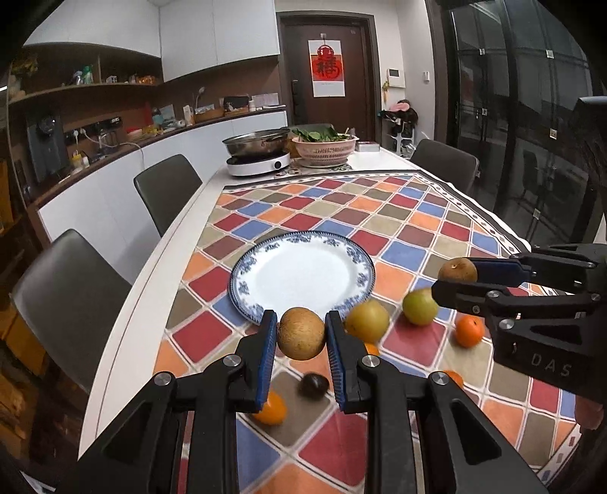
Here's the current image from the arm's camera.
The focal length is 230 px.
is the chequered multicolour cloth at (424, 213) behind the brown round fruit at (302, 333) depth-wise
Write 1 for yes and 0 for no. 1
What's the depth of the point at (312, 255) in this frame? 39.4 centimeters
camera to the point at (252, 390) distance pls 6.9 centimeters
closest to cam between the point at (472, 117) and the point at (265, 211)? the point at (265, 211)
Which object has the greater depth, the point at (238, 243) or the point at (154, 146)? the point at (154, 146)
